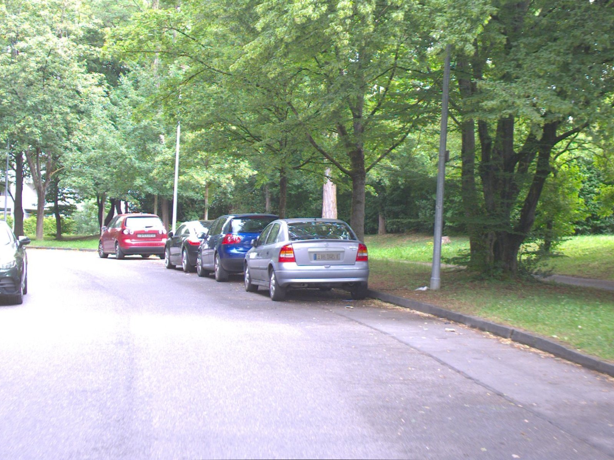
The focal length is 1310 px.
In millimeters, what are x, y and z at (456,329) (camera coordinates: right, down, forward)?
(1955, 1291, 17208)

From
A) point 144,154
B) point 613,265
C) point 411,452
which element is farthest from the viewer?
point 144,154

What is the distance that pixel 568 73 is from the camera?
60.5 ft

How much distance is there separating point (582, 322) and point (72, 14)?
66.0 metres

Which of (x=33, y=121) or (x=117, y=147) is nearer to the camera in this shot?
(x=117, y=147)

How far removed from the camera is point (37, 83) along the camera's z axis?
68.8 m

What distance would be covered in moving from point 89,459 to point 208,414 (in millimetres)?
1898

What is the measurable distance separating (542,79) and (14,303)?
31.1ft

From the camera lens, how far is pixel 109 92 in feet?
224

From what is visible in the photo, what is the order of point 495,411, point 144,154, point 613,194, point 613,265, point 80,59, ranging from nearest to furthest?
point 495,411 < point 613,265 < point 613,194 < point 144,154 < point 80,59

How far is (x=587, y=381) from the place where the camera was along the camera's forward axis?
12.1 meters

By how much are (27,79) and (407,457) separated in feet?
199

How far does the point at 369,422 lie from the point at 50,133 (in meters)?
58.5

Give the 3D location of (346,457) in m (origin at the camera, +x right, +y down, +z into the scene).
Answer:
(0.24, 1.41, 8.19)

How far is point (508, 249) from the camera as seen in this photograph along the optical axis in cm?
2431

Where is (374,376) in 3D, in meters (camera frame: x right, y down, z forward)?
(0.63, 1.36, 12.34)

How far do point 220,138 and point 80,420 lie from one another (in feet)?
97.2

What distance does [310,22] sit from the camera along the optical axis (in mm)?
17981

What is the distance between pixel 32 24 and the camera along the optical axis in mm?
67778

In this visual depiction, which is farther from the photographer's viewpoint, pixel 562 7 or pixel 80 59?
pixel 80 59

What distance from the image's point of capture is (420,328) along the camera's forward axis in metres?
17.2

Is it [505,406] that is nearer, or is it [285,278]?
[505,406]

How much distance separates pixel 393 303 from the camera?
2210cm
